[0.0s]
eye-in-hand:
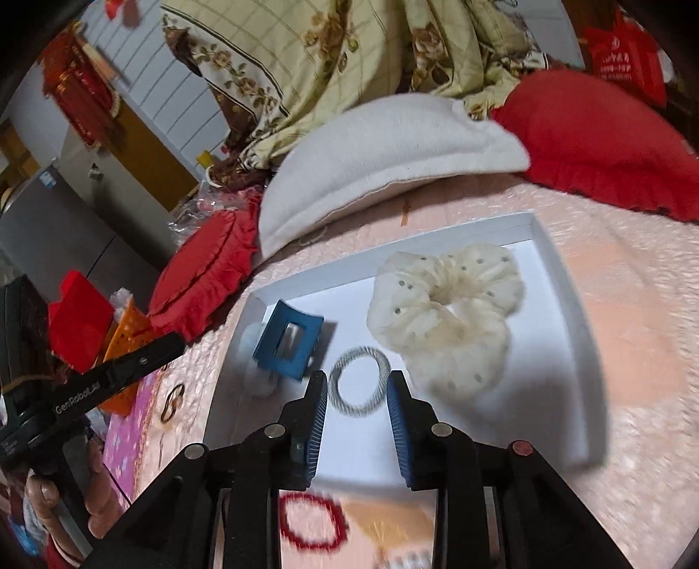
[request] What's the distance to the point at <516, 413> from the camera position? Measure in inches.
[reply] 5.7 inches
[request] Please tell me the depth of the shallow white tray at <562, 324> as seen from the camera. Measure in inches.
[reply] 6.2 inches
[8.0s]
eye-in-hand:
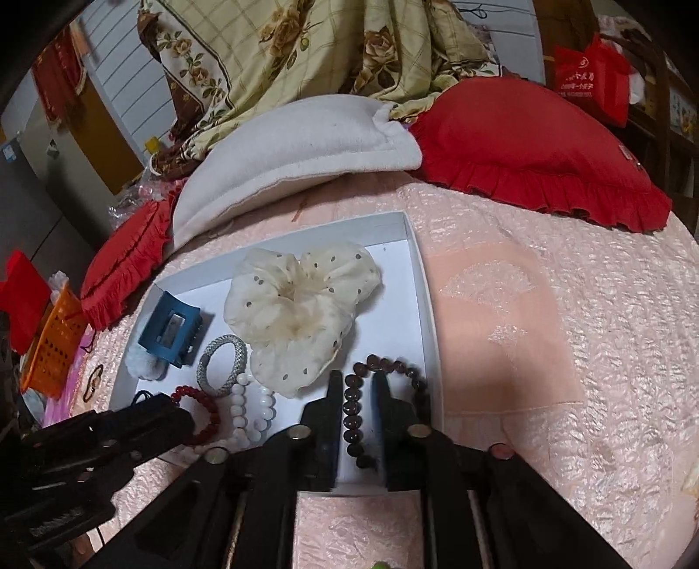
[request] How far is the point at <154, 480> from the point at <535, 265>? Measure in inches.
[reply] 15.8 inches
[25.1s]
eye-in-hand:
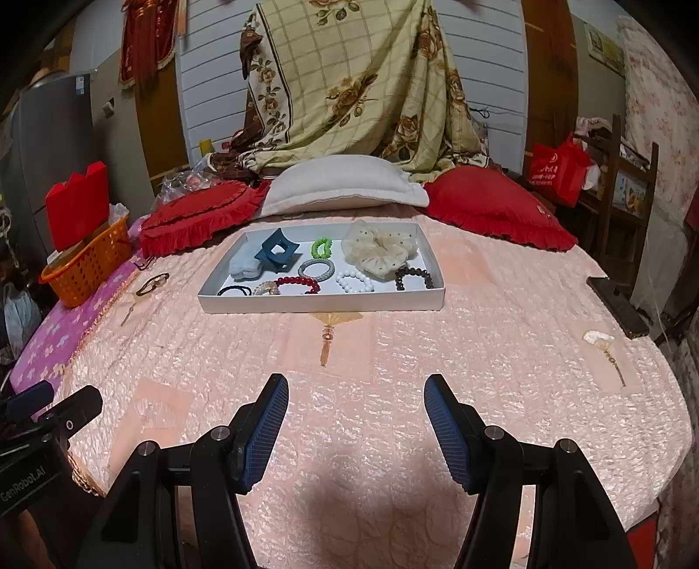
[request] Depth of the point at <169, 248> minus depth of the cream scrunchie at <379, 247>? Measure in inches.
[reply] 4.2 inches
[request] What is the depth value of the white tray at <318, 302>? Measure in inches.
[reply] 13.3 inches
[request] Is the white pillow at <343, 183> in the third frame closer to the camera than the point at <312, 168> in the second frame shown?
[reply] no
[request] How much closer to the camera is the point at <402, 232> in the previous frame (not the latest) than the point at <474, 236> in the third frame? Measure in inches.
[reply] 10.4 inches
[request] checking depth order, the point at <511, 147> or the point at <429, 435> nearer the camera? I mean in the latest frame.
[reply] the point at <429, 435>
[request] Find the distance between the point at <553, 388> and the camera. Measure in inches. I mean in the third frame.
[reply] 9.0 inches
